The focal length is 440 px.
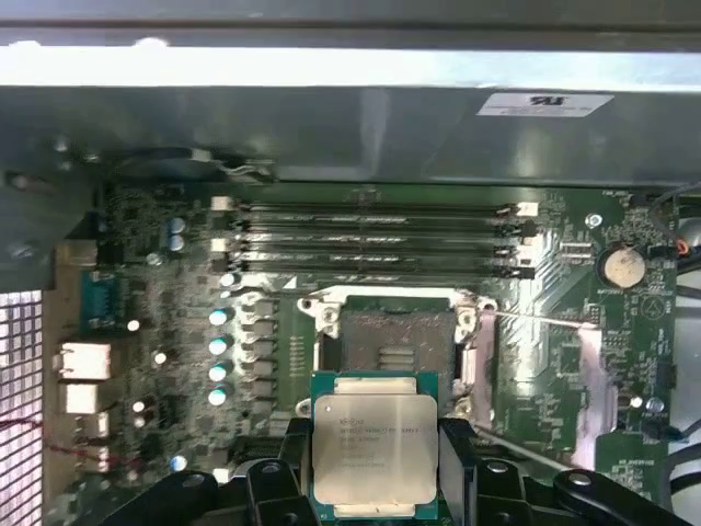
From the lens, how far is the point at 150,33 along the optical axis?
7.7 cm

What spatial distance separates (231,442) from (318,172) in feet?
0.49

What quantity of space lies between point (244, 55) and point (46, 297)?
0.18 meters

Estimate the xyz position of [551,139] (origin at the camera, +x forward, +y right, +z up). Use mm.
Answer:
(145, 68, 43)

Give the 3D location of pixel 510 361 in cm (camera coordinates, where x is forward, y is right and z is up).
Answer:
(22.5, 8.4, -4.8)

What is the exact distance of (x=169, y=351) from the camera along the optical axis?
22.8 cm

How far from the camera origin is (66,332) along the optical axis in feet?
0.69

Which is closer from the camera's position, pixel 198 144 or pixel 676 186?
pixel 198 144

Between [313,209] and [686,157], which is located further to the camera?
[313,209]

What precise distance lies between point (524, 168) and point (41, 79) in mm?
175

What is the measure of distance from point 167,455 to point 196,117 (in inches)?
7.17

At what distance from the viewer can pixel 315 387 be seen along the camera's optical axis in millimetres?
152

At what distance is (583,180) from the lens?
0.21 meters

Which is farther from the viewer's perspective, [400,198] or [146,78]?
[400,198]

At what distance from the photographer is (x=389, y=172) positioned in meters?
0.21

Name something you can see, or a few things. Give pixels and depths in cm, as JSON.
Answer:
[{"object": "bare socket", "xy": [383, 341], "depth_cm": 22.4}]

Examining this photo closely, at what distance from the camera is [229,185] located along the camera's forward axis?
228 millimetres

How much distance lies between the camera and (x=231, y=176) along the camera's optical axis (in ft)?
0.72
